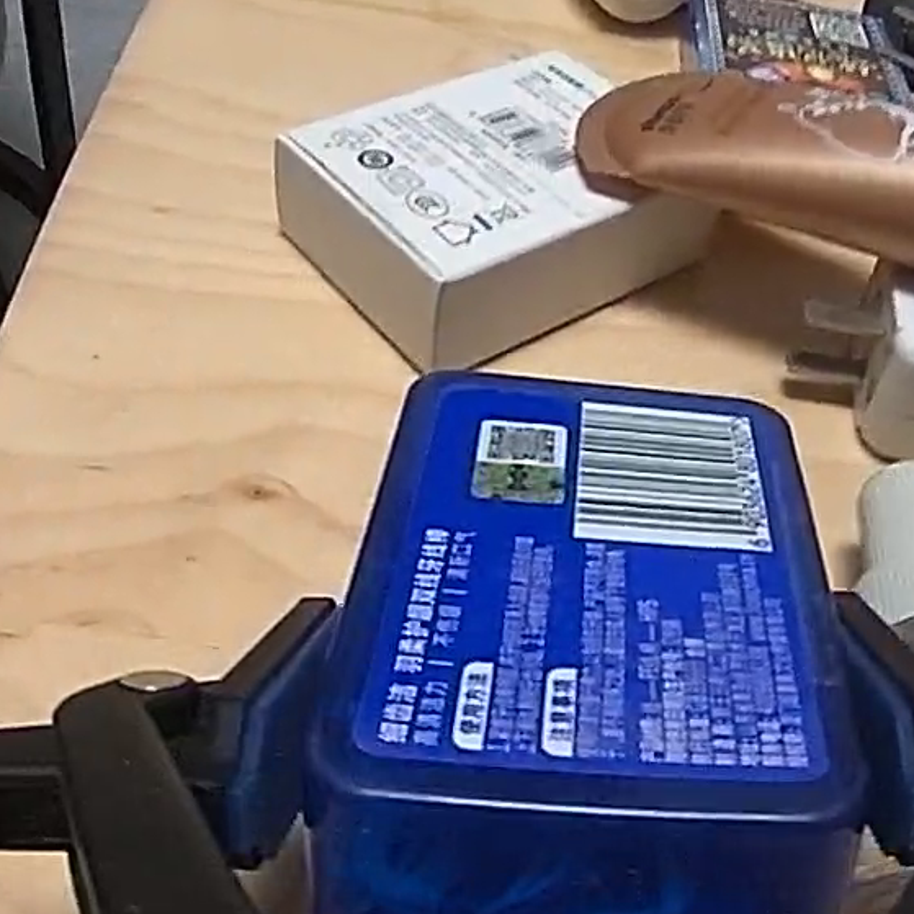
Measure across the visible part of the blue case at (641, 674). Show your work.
Real size ≈ 5.5 cm
Edge pixels: (323, 663), (841, 681)
Size in the image = √((841 - 323)² + (681 - 663)²) = 518 px
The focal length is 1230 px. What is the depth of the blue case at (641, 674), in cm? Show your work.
Distance from the camera = focal length × real size / size in the image = 1230 × 5.5 / 518 = 13.1 cm
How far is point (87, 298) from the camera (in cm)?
24.3
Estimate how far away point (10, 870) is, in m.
0.152
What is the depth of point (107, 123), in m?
0.289
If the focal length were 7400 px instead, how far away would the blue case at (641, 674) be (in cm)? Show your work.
Distance from the camera = focal length × real size / size in the image = 7400 × 5.5 / 518 = 78.6 cm
